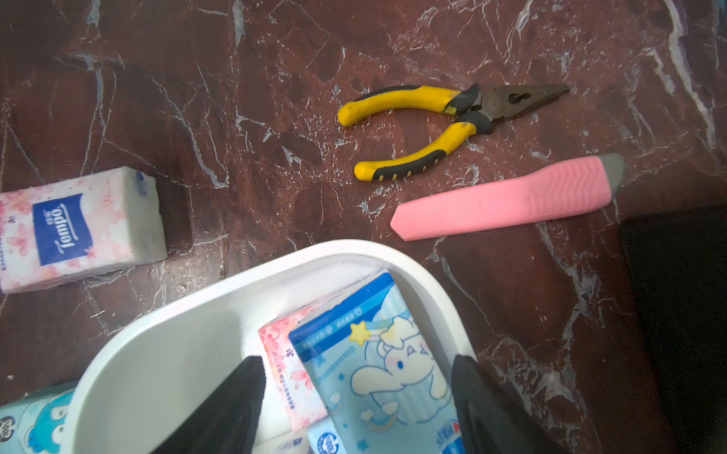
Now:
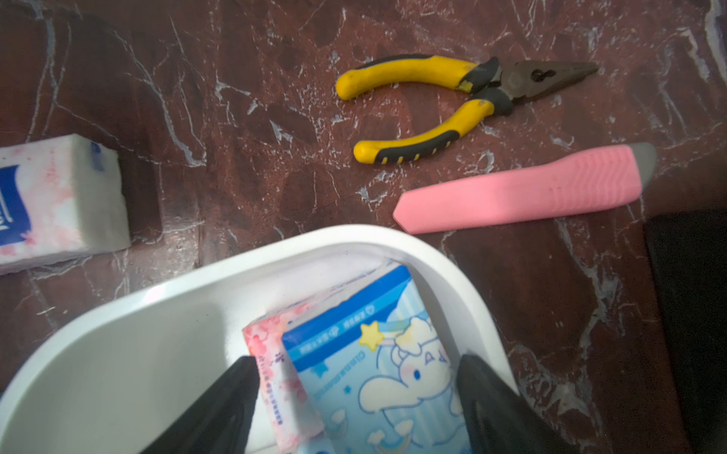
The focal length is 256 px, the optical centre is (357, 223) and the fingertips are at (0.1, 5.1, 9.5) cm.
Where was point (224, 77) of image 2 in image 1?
[243, 111]
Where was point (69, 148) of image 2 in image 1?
[121, 178]
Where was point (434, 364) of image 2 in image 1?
[415, 355]
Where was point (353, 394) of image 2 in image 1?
[346, 380]
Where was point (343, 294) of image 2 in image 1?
[338, 299]
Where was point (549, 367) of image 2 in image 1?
[535, 357]
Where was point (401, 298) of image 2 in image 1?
[384, 301]
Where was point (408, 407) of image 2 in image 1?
[393, 391]
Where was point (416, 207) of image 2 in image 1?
[409, 217]
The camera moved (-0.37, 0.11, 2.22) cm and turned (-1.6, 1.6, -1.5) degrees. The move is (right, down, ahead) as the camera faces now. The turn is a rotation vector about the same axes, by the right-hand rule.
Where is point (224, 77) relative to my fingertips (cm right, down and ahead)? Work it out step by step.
In image 1: (243, 111)
Lens distortion: small
Corrected for the turn = (243, 111) rotated by (1.6, -1.6, 1.5) degrees = (236, 98)
Disparity in y = 98 - 77 = 21 px
Pixels from centre = 98 - 223 = -125 px
Depth = (focal length * move down - pixels from centre * move ahead) / disparity = (256 * 0.11 - (-125) * 2.22) / 21 = (28.16 - (-277.5)) / 21 = 305.66 / 21 = 14.6 cm
Right of the camera: about -7.6 cm
Down from the camera: about -7.8 cm
From the fingertips = (right, down, depth) - fingertips = (-7.6, -7.8, 14.6) - (0.1, 5.1, 9.5) = (-7.7, -12.9, 5.1) cm
Would the fingertips close on that exact spot? no
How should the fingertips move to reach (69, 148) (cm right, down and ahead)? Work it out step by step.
In image 1: (121, 178)
Lens distortion: small
Corrected for the turn = (121, 178) rotated by (1.6, -1.6, 1.5) degrees = (107, 163)
Disparity in x = 107 - 69 = 38 px
Pixels from centre = 107 - 357 = -250 px
Depth = (focal length * move right - pixels from centre * move ahead) / disparity = (256 * (-0.37) - (-250) * 2.22) / 38 = (-94.72 - (-555)) / 38 = 460.28 / 38 = 12.1 cm
Right of the camera: about -13.7 cm
Down from the camera: about -3.3 cm
From the fingertips = (right, down, depth) - fingertips = (-13.7, -3.3, 12.1) - (0.1, 5.1, 9.5) = (-13.8, -8.4, 2.6) cm
Would the fingertips close on that exact spot? no
